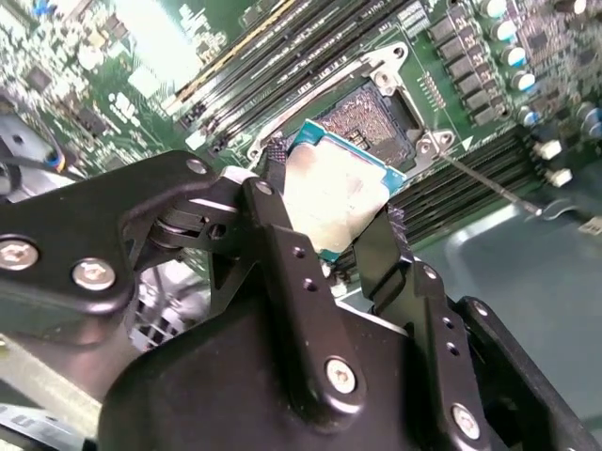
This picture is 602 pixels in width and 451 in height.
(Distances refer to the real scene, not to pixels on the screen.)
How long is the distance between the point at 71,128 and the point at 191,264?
115mm

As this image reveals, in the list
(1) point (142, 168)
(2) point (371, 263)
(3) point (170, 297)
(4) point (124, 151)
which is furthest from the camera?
(3) point (170, 297)

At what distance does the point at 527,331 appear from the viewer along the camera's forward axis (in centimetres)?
17.5

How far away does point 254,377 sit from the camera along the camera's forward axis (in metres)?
0.06

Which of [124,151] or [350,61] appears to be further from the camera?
[124,151]

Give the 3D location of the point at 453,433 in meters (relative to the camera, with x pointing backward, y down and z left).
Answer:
(-0.063, 0.036, -0.026)

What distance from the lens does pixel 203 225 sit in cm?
10.6

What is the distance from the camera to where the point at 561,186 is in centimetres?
21.9

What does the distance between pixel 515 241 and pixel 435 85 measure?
0.333 ft

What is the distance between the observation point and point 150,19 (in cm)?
18.1

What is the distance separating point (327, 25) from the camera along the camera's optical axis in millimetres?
179

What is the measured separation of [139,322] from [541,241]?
279 millimetres

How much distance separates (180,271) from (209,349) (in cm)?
24.2

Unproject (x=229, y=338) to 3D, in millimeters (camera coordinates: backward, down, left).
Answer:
(-66, 20, 12)

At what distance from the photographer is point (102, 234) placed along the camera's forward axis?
69 millimetres

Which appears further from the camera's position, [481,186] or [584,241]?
[481,186]

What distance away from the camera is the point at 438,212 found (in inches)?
9.26
